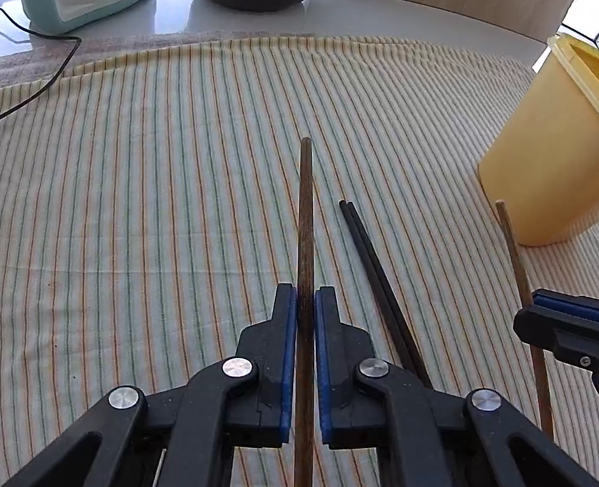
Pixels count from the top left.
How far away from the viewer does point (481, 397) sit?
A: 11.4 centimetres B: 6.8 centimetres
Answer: B
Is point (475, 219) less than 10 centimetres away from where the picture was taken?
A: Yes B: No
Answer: B
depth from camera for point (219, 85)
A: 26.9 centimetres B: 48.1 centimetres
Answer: A
